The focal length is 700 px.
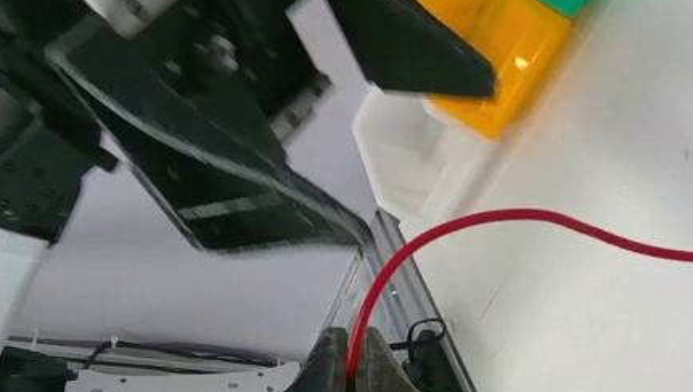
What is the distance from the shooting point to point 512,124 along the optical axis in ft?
2.098

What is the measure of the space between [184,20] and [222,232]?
85mm

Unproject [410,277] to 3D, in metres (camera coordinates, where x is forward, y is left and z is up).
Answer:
(0.759, -0.071, -0.090)

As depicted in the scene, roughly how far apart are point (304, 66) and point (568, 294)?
0.302 meters

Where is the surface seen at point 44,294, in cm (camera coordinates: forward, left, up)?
(83.1, 36.3, -12.0)

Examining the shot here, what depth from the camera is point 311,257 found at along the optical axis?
0.892 m

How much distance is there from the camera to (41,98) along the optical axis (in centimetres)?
34.3

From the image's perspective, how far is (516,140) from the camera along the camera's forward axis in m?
0.628

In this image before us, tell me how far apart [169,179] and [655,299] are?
33.4cm

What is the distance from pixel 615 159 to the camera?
51.1 centimetres

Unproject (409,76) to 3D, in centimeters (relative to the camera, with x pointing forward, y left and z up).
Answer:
(30.7, -2.7, 5.1)

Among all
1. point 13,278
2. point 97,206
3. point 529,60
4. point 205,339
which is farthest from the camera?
point 205,339

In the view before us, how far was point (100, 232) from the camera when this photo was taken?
80.1cm

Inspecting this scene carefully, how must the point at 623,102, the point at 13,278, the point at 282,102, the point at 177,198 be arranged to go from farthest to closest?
the point at 623,102 > the point at 13,278 > the point at 282,102 > the point at 177,198

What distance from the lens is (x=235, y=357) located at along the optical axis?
0.969 meters

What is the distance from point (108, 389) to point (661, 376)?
1.322 ft

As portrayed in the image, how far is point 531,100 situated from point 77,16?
415 millimetres

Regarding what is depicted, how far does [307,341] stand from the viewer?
0.982m

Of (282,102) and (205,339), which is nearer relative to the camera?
(282,102)

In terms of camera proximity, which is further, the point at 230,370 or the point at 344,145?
the point at 230,370

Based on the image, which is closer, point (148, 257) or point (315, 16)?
point (315, 16)

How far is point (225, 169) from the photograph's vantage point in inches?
9.73

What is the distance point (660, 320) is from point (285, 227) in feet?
0.975
